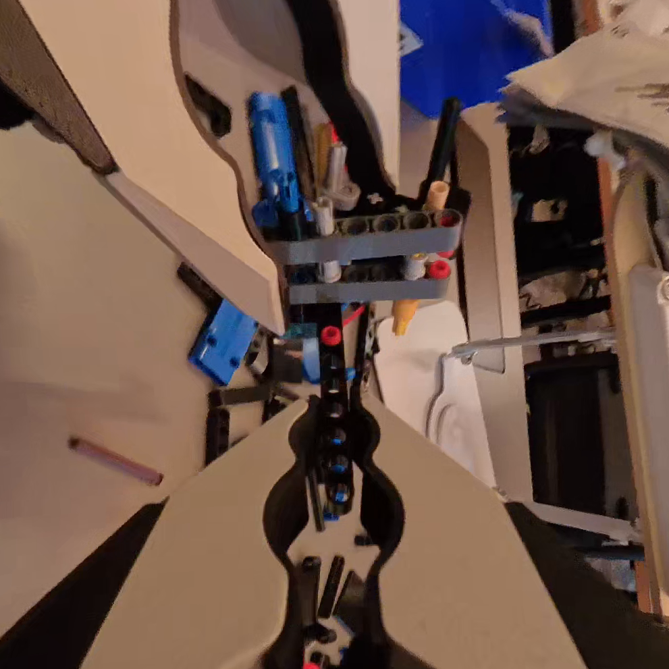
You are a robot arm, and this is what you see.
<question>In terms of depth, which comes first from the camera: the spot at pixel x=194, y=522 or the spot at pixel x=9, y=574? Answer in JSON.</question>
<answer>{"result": "spot at pixel x=194, y=522"}</answer>
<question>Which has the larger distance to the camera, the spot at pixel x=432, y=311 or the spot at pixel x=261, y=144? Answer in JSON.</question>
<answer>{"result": "spot at pixel x=432, y=311"}</answer>
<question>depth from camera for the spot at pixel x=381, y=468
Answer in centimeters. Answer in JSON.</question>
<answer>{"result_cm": 10.0}</answer>
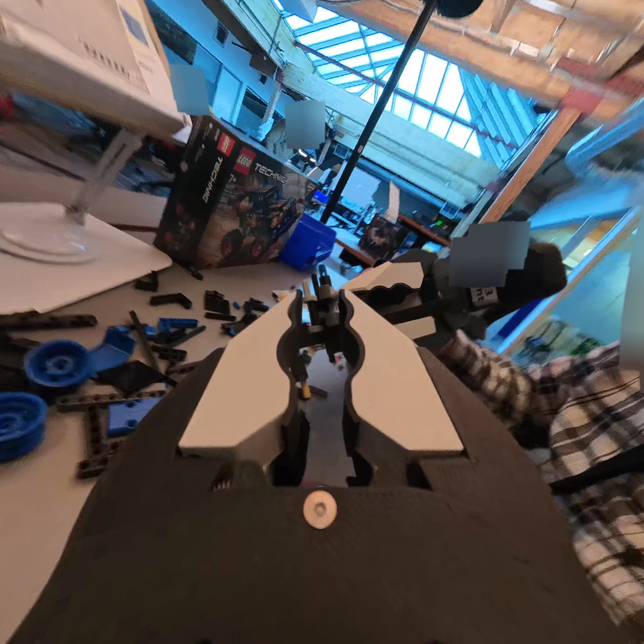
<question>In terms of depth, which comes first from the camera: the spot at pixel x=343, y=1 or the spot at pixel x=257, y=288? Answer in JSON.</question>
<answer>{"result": "spot at pixel x=257, y=288"}</answer>
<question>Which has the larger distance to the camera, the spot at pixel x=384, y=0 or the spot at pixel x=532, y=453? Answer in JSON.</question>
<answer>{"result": "spot at pixel x=384, y=0"}</answer>
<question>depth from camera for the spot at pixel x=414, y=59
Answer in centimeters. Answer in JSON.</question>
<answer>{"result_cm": 481.3}</answer>
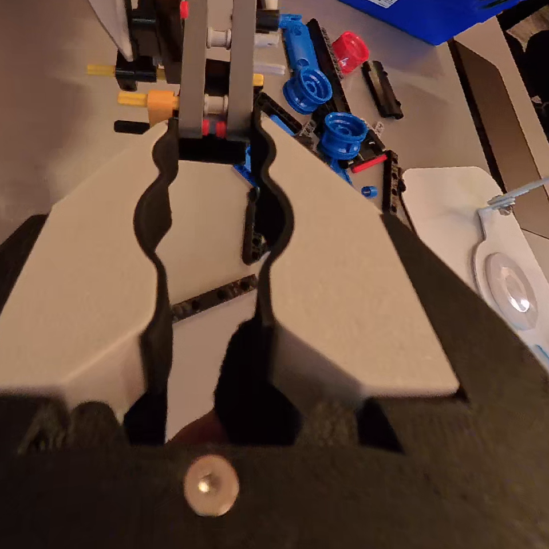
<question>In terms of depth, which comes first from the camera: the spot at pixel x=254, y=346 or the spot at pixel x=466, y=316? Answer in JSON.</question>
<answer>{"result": "spot at pixel x=466, y=316"}</answer>
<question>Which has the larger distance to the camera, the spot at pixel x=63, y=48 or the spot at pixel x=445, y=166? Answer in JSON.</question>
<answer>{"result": "spot at pixel x=445, y=166"}</answer>
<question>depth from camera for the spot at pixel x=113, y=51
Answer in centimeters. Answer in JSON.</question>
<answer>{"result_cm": 23.8}</answer>
